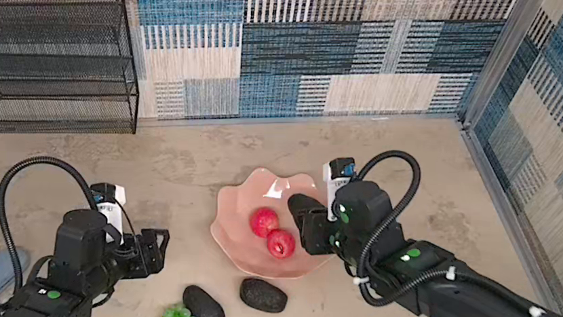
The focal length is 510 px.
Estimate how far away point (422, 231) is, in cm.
103.7
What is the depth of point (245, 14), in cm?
105.8
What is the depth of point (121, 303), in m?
0.94
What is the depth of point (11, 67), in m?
1.14
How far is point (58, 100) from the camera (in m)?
1.22
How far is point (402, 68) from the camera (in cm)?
117.1
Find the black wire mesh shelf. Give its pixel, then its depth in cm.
(20, 53), 111.7 cm
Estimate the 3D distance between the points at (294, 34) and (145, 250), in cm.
59.7
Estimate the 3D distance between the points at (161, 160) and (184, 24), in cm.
30.2
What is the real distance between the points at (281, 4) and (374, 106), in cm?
37.9
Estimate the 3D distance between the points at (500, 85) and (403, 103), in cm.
20.6
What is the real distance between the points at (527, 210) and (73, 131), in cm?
101.6
